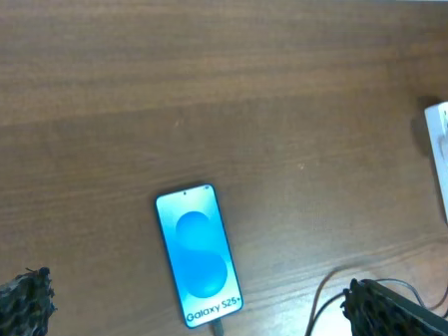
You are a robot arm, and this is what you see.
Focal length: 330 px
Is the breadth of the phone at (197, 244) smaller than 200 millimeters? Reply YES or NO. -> YES.
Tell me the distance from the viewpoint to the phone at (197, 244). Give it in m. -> 0.384 meters.
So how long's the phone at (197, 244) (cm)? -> 15.6 centimeters.
